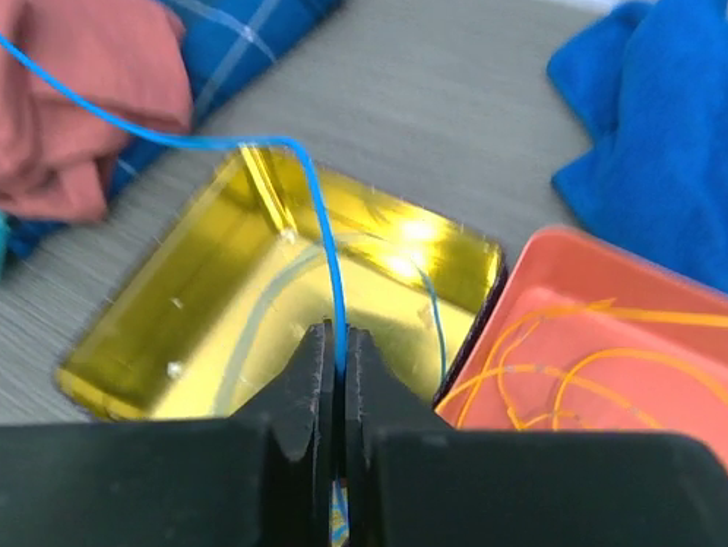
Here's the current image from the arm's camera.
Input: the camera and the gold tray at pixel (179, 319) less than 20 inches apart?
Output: yes
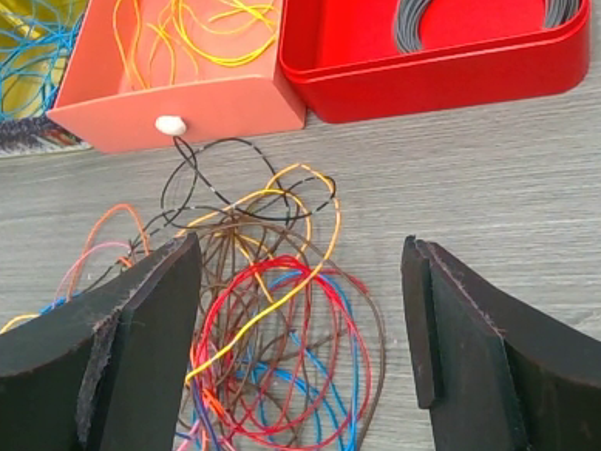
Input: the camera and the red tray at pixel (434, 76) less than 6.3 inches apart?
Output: no
